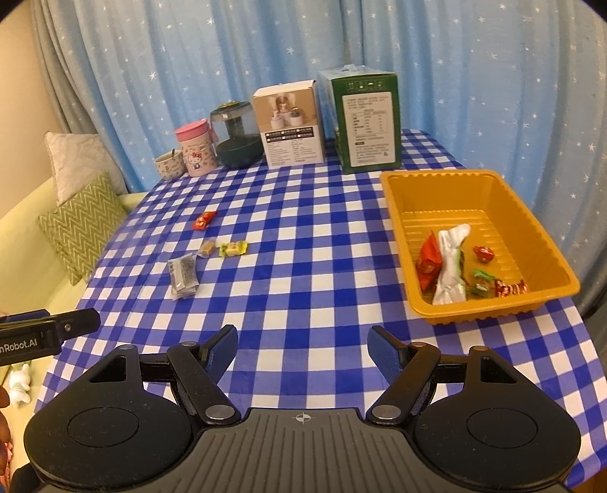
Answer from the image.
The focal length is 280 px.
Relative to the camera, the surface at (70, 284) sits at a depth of 101 centimeters.
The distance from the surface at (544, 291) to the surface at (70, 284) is 157 centimeters.
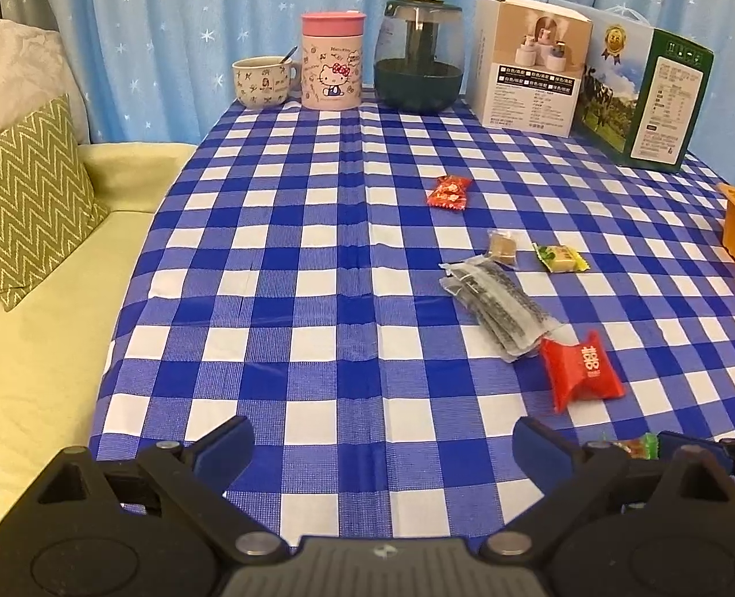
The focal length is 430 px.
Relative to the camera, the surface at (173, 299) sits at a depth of 28 centimeters.
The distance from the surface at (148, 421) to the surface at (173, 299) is 10 centimeters.
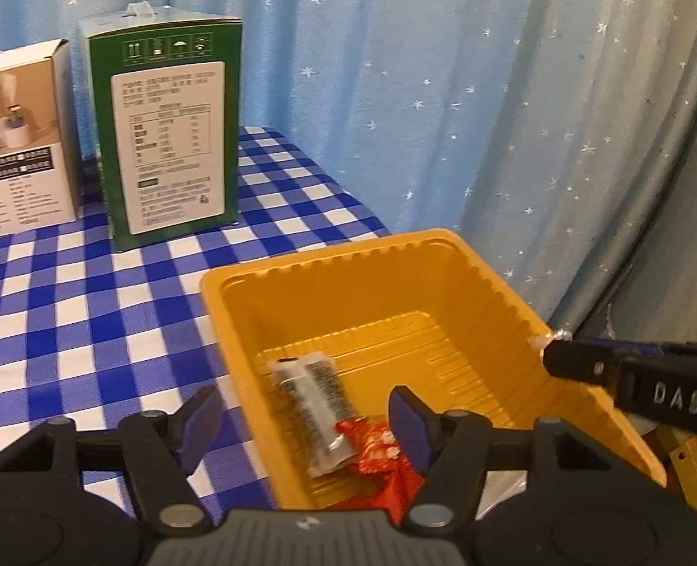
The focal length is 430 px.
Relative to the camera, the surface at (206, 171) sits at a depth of 36 centimeters.
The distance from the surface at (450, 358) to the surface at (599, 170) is 78 centimeters.
